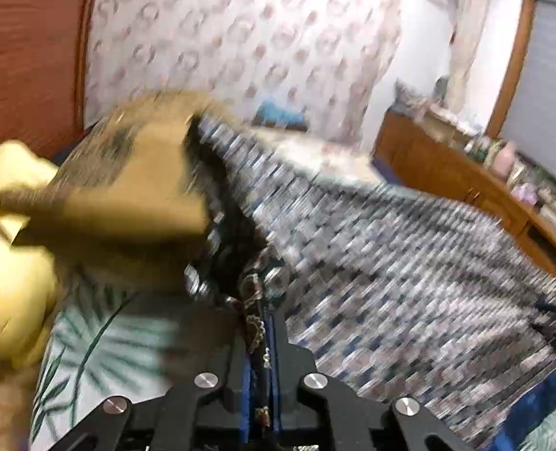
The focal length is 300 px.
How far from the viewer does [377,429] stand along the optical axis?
0.059m

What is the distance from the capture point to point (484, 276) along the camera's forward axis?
12.71 inches

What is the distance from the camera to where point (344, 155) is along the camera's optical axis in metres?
1.466

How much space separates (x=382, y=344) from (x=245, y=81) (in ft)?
6.827

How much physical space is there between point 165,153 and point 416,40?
99.14 inches

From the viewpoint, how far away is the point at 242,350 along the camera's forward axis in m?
0.088

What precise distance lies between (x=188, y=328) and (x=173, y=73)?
6.830 ft

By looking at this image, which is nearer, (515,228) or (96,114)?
(515,228)

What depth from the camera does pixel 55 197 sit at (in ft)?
0.474

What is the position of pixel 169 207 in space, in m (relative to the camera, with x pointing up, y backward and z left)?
(0.011, -0.167, 0.063)

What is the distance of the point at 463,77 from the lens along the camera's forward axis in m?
1.762

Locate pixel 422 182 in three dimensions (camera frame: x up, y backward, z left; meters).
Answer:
(0.310, -1.843, -0.980)

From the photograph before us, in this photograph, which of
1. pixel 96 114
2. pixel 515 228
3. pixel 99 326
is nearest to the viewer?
pixel 99 326

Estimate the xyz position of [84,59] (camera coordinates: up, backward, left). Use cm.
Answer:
(69.0, -86.5, 75.2)

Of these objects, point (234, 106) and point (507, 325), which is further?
point (234, 106)

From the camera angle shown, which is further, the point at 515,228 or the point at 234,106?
the point at 234,106

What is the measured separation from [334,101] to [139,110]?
2.049m

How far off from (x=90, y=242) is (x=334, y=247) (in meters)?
0.203

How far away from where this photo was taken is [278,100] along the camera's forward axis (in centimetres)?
203.9

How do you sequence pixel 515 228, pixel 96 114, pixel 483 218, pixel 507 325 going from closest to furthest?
1. pixel 507 325
2. pixel 483 218
3. pixel 515 228
4. pixel 96 114

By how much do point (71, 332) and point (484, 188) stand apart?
5.876ft

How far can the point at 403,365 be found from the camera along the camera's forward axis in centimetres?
18.2

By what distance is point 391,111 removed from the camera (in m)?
2.179
